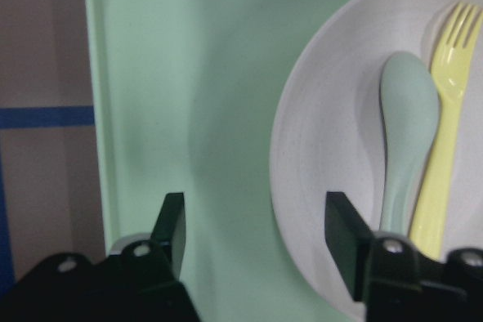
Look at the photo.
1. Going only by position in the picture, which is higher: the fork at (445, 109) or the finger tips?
the fork at (445, 109)
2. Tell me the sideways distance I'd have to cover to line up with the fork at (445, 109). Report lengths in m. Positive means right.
0.115
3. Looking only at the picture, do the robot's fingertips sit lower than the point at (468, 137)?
yes
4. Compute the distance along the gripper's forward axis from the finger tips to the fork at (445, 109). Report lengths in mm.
76
